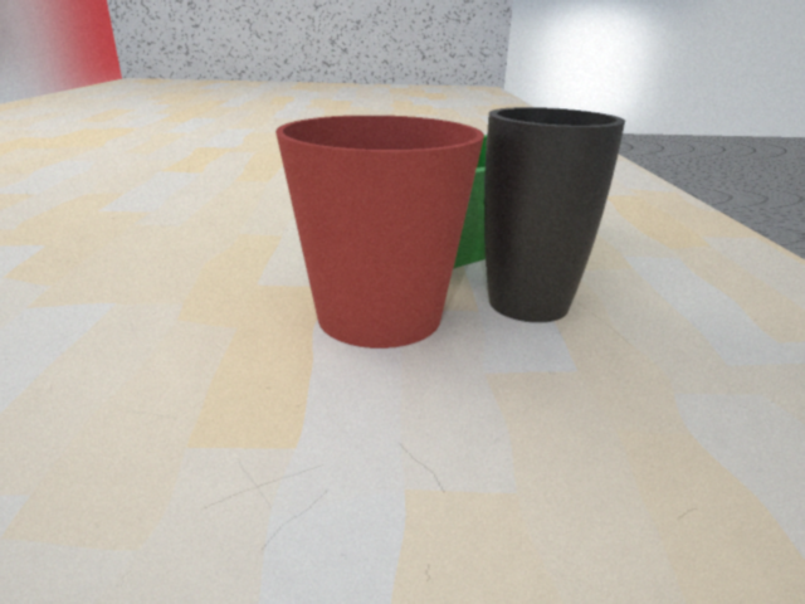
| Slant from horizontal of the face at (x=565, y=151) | 89 degrees |
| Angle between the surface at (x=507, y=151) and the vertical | 1 degree |
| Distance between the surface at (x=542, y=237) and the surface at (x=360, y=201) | 8.8 cm |
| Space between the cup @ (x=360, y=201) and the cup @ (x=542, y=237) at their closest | 0.7 cm |
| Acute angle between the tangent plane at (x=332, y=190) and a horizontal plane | 82 degrees |
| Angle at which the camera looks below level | 27 degrees |
